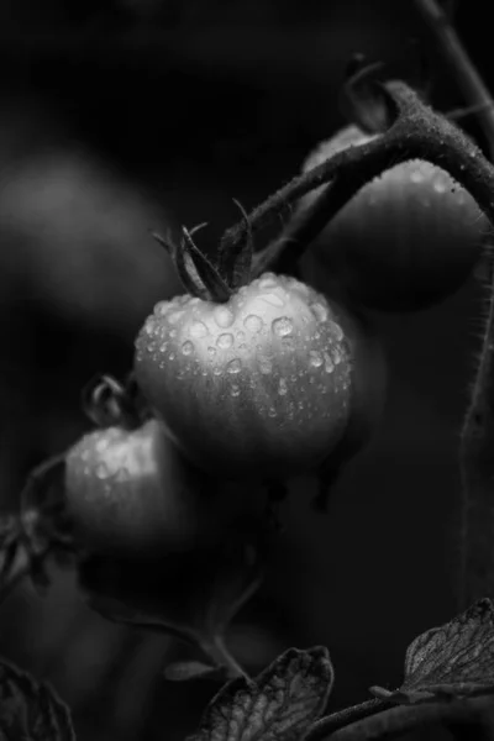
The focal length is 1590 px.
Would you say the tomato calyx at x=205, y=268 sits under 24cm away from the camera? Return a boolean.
False
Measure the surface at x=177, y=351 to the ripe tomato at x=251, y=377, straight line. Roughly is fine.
2cm
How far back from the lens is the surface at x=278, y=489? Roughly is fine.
47cm
